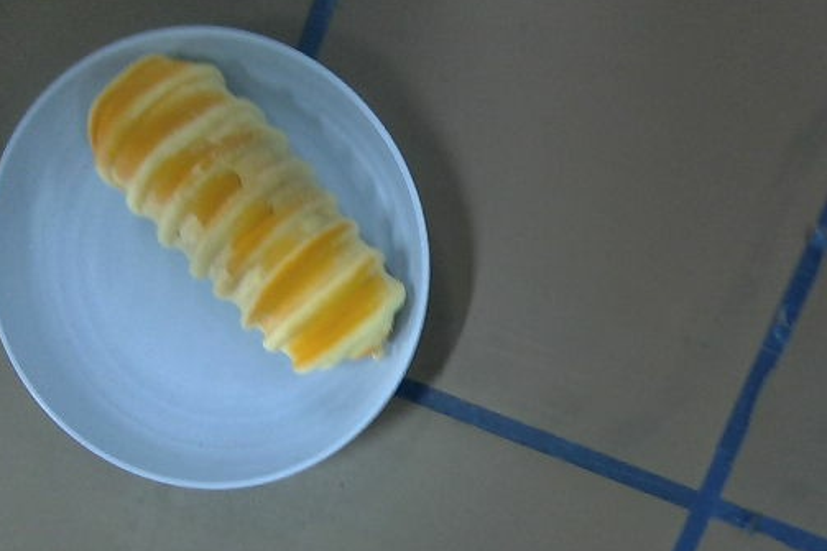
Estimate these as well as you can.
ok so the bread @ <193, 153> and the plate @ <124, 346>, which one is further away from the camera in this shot the plate
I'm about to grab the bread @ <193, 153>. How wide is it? roughly 6.5 centimeters
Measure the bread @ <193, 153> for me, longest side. roughly 15.5 centimeters
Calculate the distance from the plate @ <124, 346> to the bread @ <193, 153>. roughly 10.8 centimeters
